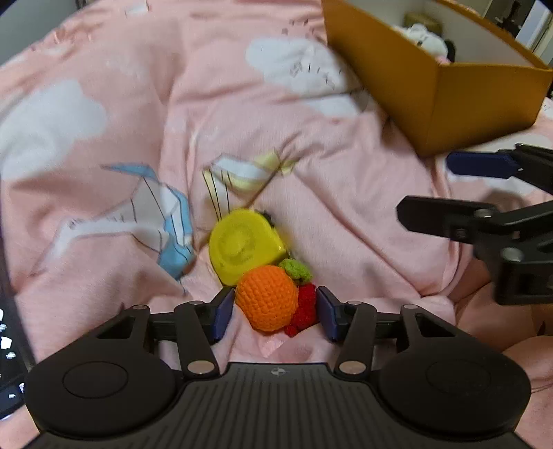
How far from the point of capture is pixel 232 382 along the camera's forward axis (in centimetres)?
5.5

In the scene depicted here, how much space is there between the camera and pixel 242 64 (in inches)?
10.02

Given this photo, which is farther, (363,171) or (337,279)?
(363,171)

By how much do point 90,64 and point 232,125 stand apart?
0.150 metres

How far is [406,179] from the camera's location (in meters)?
0.202

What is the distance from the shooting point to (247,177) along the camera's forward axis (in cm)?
19.5

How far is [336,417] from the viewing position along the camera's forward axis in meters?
0.044

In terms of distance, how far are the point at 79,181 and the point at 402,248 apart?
21.6cm

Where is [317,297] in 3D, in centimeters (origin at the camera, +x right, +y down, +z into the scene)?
(2.1, 3.6, 13.1)

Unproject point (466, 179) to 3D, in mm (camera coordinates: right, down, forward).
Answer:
(180, -48, 194)

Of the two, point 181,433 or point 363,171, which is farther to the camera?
point 363,171

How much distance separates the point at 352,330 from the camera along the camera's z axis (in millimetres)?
79

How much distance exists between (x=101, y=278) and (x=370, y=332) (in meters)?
0.117

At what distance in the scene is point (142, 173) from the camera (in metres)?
0.162

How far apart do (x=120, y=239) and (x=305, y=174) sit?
137mm

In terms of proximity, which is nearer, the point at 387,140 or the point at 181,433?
the point at 181,433

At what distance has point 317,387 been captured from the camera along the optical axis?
54 millimetres
